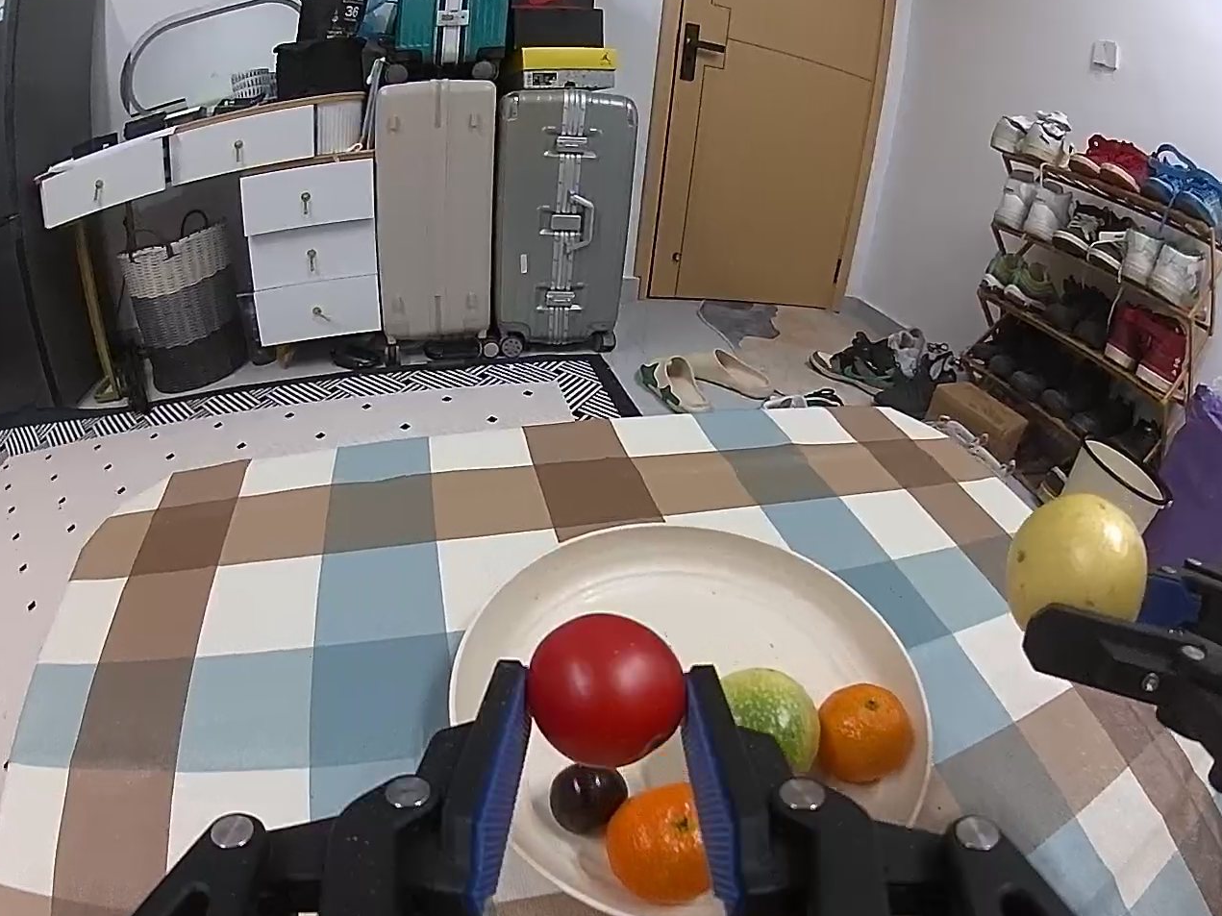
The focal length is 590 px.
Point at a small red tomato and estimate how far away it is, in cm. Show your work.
Location: (608, 687)
Edge pixels: (562, 625), (647, 753)
Size in the image = sqrt((647 - 562)^2 + (753 - 625)^2) = 154 px
Real size ≈ 3.1 cm
Depth = focal length * real size / size in the image = 590 * 3.1 / 154 = 11.9 cm
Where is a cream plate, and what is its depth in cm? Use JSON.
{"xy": [730, 600], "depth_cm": 29.8}
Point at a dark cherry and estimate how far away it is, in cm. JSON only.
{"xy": [586, 796], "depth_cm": 19.0}
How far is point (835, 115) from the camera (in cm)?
207.2
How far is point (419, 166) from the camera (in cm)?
131.1
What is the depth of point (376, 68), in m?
1.151
